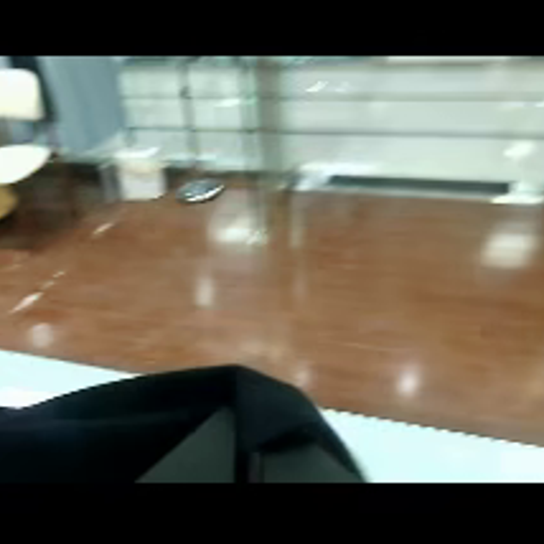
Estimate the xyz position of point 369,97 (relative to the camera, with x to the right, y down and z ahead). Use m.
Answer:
(0.315, -0.562, 1.937)

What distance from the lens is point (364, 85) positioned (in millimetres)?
1917

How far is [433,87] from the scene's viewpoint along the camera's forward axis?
184.7 cm

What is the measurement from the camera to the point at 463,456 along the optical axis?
0.82 m

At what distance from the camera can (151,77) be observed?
2239 millimetres

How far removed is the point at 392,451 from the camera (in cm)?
83.1

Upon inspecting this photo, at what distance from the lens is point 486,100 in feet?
5.96

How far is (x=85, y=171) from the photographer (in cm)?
230.6

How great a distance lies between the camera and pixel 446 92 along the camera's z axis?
1.84 metres

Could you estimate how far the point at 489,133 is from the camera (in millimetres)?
1873

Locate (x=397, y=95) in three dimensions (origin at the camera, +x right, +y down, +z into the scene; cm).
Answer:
(39.5, -55.7, 189.9)
